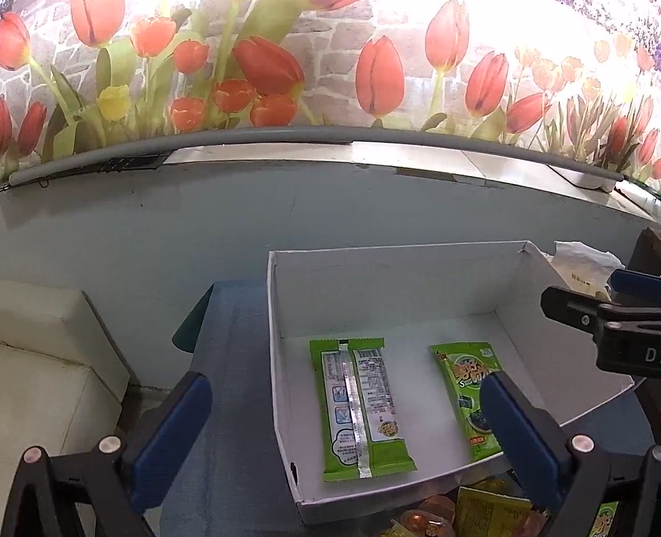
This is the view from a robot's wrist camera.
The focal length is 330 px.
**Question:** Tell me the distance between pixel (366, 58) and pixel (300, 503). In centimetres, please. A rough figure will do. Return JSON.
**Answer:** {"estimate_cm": 41}

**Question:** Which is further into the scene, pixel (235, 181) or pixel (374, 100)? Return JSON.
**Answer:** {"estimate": "pixel (235, 181)"}

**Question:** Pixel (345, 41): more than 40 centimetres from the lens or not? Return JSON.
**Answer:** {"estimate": false}

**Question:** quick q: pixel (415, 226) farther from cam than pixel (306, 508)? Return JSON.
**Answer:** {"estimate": true}

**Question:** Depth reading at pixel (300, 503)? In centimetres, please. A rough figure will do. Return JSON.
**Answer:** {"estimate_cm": 13}

